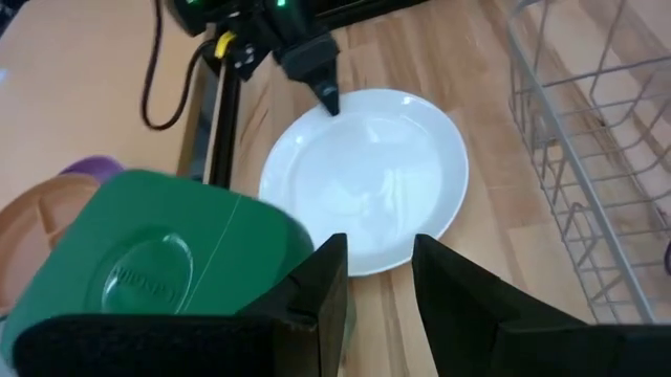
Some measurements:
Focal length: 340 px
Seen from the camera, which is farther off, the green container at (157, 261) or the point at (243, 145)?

the point at (243, 145)

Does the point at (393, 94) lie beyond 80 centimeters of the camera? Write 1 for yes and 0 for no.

0

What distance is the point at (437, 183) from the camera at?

36.1 centimeters

